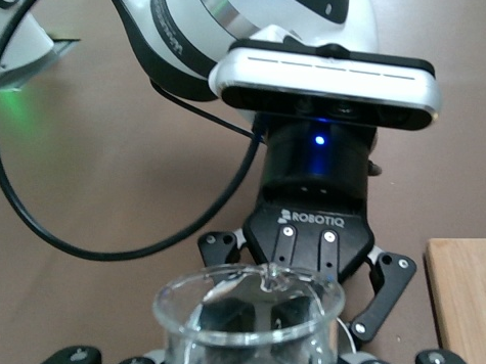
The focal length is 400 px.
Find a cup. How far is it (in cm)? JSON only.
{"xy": [252, 352], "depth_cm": 9.8}
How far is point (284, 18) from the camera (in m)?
0.25
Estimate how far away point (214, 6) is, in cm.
25.7
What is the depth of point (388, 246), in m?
0.36
